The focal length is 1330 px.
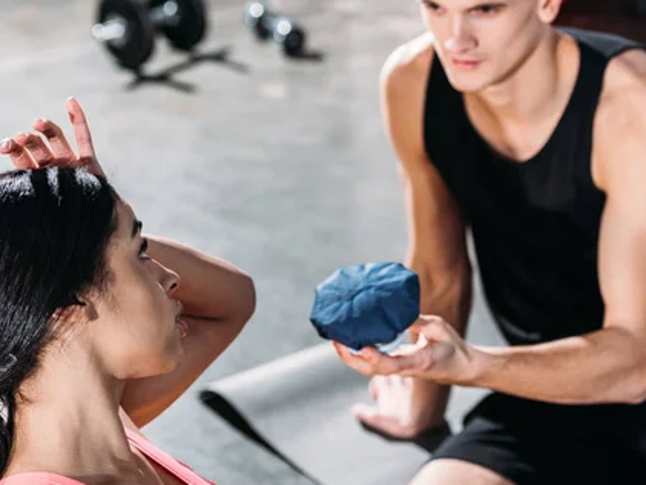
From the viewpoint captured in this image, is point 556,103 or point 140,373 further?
point 556,103

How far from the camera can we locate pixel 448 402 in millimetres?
2662

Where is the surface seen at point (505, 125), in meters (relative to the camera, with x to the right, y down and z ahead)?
(0.31, -0.20, 2.24)

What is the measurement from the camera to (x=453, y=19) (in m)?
2.10

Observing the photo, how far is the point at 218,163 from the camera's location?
3999mm

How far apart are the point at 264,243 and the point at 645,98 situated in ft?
5.07

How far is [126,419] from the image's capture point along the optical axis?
1622mm

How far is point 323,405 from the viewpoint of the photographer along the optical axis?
8.82 ft

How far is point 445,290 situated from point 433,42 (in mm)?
464

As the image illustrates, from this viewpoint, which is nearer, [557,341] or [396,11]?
[557,341]

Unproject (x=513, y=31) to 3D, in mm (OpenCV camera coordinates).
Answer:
(302, -335, 2105)

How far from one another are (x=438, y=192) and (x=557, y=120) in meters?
0.29

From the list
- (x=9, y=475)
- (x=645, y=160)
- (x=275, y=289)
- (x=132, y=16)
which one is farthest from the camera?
(x=132, y=16)

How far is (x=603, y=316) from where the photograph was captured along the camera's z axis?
2234 millimetres

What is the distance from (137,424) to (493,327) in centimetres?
137

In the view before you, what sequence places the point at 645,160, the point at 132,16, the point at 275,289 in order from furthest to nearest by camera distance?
1. the point at 132,16
2. the point at 275,289
3. the point at 645,160

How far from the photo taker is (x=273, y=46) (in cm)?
496

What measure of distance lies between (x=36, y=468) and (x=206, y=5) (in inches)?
158

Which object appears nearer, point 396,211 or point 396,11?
point 396,211

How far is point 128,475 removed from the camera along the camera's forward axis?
1441 millimetres

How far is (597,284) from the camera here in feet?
7.29

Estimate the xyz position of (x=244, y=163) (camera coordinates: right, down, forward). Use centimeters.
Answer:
(-24, -24, 399)

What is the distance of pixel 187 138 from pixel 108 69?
762mm
